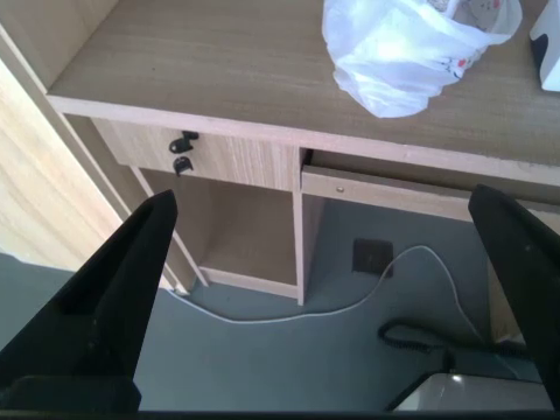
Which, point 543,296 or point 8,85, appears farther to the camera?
point 8,85

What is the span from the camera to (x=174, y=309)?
1081mm

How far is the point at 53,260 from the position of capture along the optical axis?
3.408ft

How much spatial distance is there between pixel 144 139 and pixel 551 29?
1.750 feet

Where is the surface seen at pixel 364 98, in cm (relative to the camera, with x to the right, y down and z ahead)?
(9.4, -12.3, 42.0)

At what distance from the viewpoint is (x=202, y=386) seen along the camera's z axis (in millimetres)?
969

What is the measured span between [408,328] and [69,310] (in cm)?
106.0

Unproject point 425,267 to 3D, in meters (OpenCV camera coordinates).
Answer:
(0.426, 0.169, 1.105)

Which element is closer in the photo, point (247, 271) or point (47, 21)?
point (47, 21)

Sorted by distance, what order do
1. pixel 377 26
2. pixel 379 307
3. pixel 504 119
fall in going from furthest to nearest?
1. pixel 379 307
2. pixel 504 119
3. pixel 377 26

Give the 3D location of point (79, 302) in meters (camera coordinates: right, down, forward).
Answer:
(-0.045, 0.021, 0.087)

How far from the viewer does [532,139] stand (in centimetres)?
42.0

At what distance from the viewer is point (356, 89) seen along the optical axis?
424 mm

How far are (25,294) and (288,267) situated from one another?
793mm

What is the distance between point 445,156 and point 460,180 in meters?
0.106

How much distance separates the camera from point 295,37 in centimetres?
53.3

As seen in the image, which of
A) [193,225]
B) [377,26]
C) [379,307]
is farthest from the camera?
[379,307]

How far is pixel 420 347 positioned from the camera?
0.986 metres

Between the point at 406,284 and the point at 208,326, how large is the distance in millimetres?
572

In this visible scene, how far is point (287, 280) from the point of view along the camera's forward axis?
0.984m

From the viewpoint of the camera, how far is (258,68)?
0.500 metres

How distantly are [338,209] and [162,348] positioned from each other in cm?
65.8
